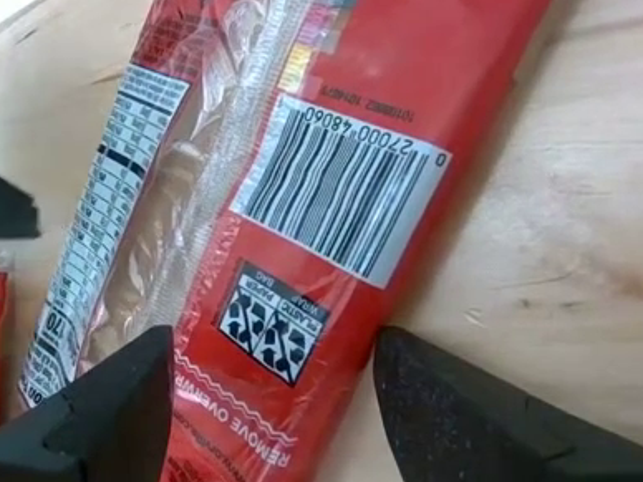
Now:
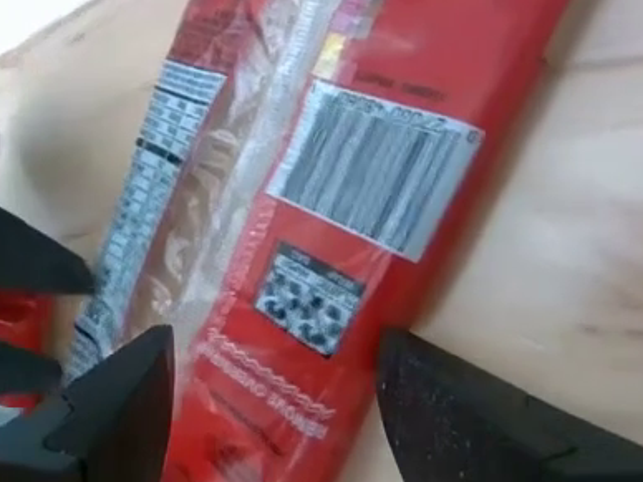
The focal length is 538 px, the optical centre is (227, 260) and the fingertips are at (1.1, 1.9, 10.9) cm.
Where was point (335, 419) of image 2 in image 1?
[297, 447]
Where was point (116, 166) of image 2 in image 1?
[74, 169]
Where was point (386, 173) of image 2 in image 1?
[353, 194]
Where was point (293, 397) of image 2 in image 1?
[256, 423]
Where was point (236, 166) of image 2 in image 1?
[200, 180]
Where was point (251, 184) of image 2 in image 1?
[215, 200]
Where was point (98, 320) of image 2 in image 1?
[60, 333]
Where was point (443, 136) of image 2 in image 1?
[410, 158]
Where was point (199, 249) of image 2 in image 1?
[163, 264]
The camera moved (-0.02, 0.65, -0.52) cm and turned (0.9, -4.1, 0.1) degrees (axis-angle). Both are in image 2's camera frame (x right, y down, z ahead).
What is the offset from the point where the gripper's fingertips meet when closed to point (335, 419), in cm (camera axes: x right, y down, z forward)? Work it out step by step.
Match in image 1: (297, 447)
Lens distortion: small
Corrected for the turn = (297, 447) rotated by (-0.9, 4.1, -0.1) degrees = (337, 459)
Parallax in y = 459 - 419 = 40 px
Pixels from centre = 459 - 260 = 199 px
Depth = (focal length × move down - pixels from centre × move ahead) / parallax = (538 × 0.65 - 199 × (-0.52)) / 40 = (349.7 - (-103.48)) / 40 = 453.18 / 40 = 11.3 cm
Right of the camera = (x - centre x) × depth / focal length = (335 - 227) × 11.3 / 538 = 2.3 cm
Down from the camera = (y - centre y) × depth / focal length = (419 - 260) × 11.3 / 538 = 3.3 cm
Offset = (right, down, depth) - fingertips = (2.3, 3.3, 11.3) - (1.1, 1.9, 10.9) = (1.2, 1.4, 0.4) cm
Between the fingers? maybe
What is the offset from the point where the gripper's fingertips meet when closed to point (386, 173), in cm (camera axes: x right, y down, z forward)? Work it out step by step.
Match in image 1: (353, 194)
Lens distortion: small
Corrected for the turn = (353, 194) rotated by (-0.9, 4.1, -0.1) degrees = (394, 201)
Parallax in y = 201 - 173 = 28 px
Pixels from centre = 201 - 260 = -59 px
Depth = (focal length × move down - pixels from centre × move ahead) / parallax = (538 × 0.65 - (-59) × (-0.52)) / 28 = (349.7 - 30.68) / 28 = 319.02 / 28 = 11.4 cm
Right of the camera = (x - centre x) × depth / focal length = (386 - 227) × 11.4 / 538 = 3.4 cm
Down from the camera = (y - centre y) × depth / focal length = (173 - 260) × 11.4 / 538 = -1.8 cm
Offset = (right, down, depth) - fingertips = (3.4, -1.8, 11.4) - (1.1, 1.9, 10.9) = (2.3, -3.7, 0.5) cm
Between the fingers? no
